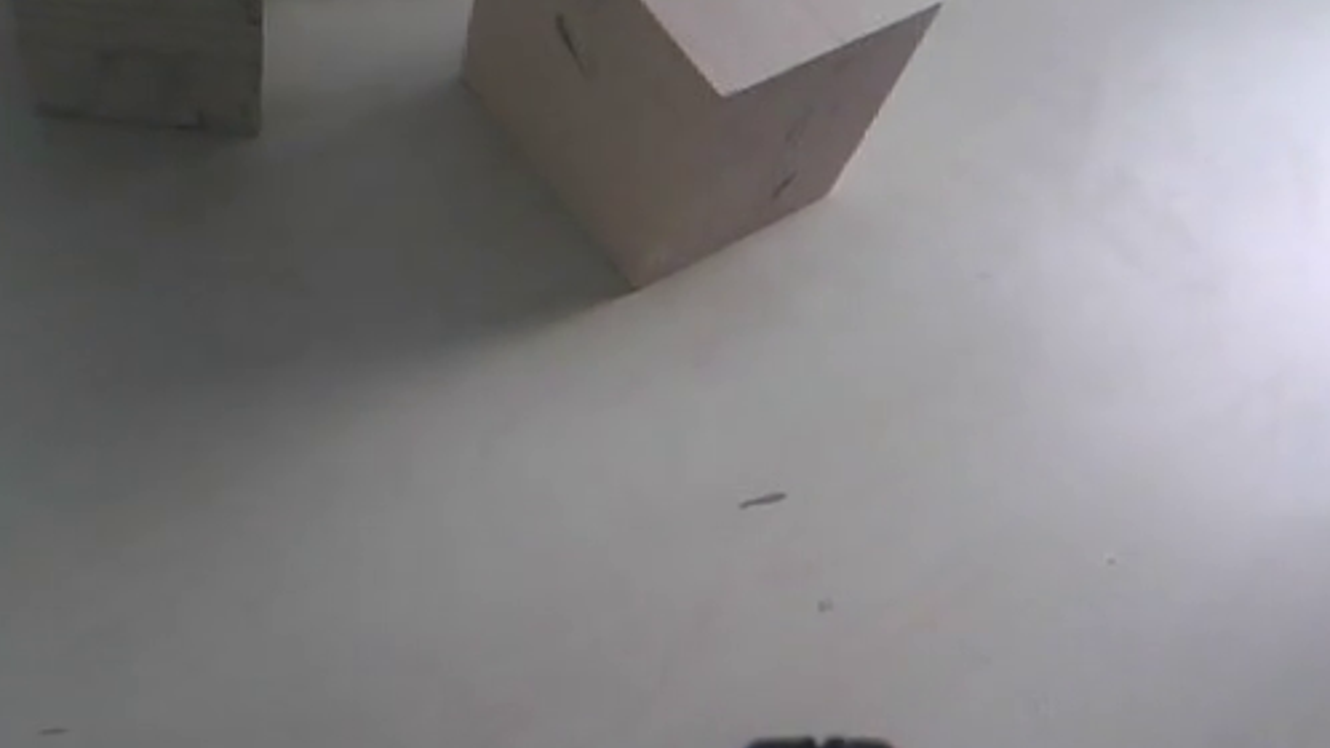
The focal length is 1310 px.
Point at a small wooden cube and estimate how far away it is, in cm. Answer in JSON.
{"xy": [690, 65], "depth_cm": 29.4}
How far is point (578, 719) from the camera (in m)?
0.301
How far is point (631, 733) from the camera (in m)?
0.304
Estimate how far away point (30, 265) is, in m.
0.301
